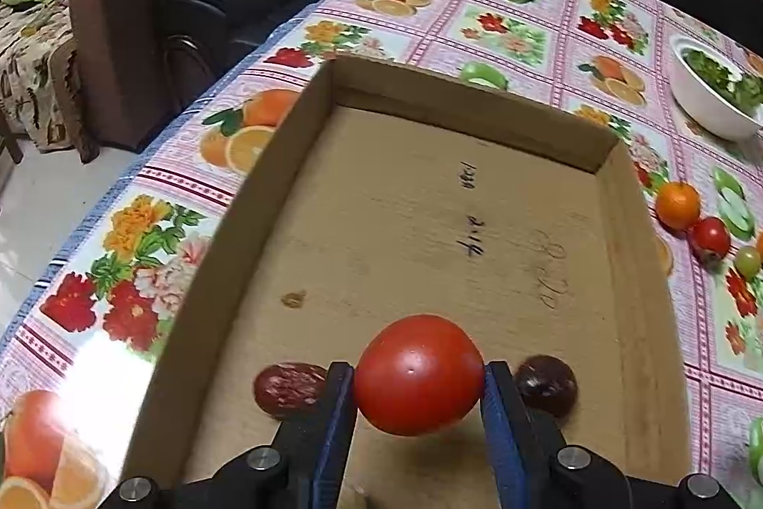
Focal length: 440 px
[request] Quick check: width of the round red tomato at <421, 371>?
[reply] approximately 3.4 centimeters
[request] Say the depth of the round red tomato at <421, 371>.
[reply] approximately 10.5 centimeters
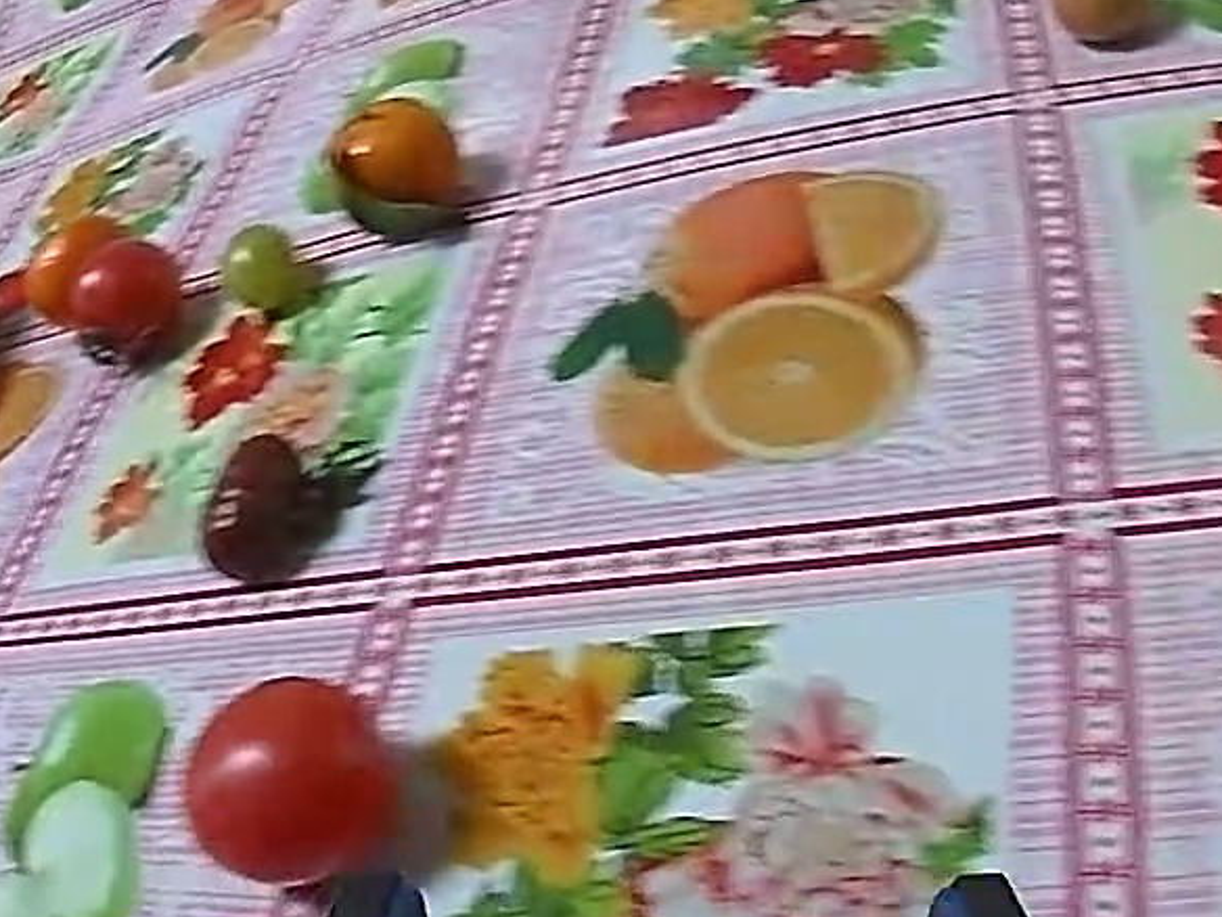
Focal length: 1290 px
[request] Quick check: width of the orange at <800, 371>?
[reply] approximately 4.2 centimeters
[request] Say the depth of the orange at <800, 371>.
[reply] approximately 23.6 centimeters
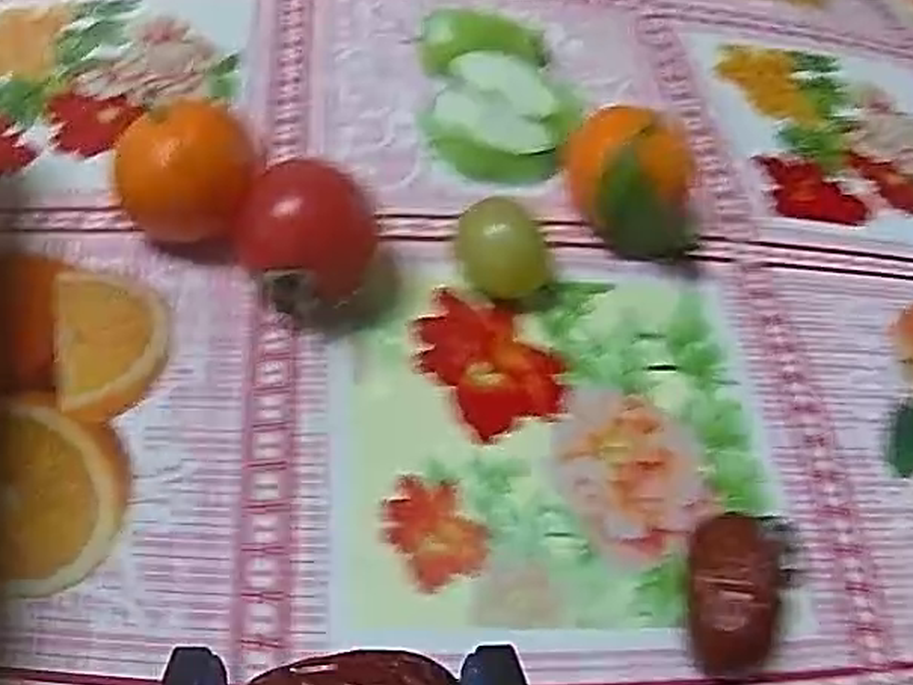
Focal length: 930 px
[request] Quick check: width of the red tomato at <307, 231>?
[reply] approximately 3.2 centimeters
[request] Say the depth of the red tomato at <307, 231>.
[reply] approximately 19.0 centimeters
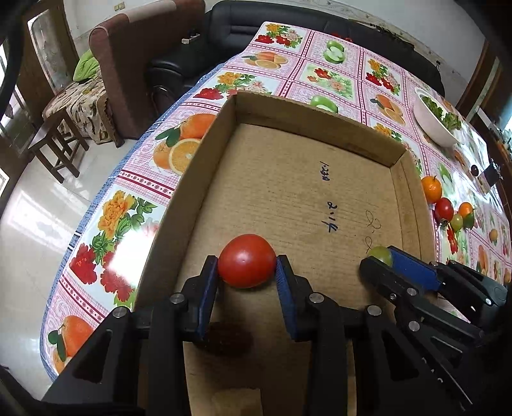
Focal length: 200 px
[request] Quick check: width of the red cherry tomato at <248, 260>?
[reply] approximately 3.4 centimeters
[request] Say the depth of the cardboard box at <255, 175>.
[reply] approximately 16.7 centimeters
